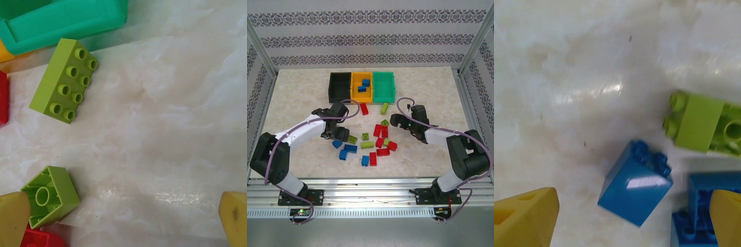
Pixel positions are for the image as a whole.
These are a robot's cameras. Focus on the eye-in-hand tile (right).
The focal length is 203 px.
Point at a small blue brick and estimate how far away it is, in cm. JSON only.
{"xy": [636, 182], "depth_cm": 12.2}
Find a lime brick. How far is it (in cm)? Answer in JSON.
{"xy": [728, 126], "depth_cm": 12.7}
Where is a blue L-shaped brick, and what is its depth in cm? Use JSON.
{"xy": [703, 184], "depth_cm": 13.6}
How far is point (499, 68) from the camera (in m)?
0.136
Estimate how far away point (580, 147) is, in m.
0.149
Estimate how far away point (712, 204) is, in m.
0.092
